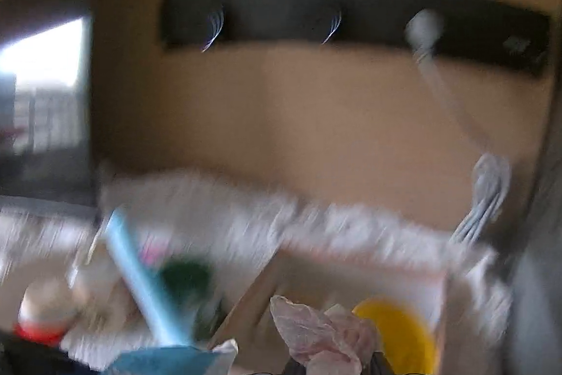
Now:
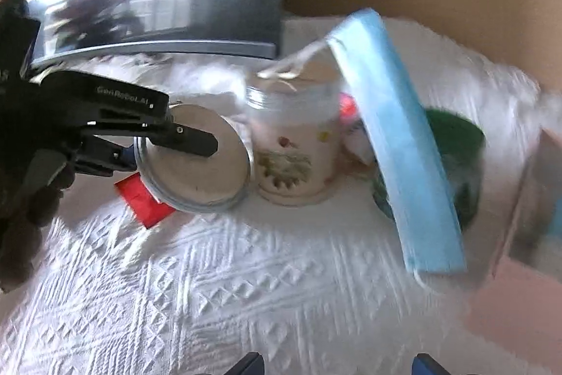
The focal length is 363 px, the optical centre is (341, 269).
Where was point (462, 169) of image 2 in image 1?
[191, 303]
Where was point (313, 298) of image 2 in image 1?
out of view
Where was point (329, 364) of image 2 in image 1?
out of view
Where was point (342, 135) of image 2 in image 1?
hidden
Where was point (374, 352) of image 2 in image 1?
out of view
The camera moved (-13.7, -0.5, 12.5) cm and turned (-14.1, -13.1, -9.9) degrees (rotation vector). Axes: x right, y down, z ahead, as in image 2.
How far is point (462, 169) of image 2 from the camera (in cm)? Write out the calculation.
Same point in image 1: (191, 303)
Lens distortion: too large to triangulate
Depth by eye ≈ 21.2 cm
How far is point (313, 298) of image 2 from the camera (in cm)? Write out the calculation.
Same point in image 1: out of view, so can't triangulate
Depth by eye ≈ 22.3 cm
